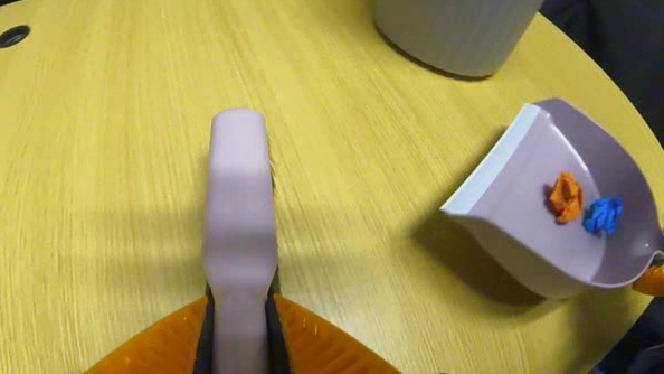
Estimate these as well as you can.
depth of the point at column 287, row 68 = 10.2 inches
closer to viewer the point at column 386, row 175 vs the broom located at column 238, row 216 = the broom located at column 238, row 216
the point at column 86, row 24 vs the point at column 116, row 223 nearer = the point at column 116, row 223
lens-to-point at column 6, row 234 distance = 5.6 inches
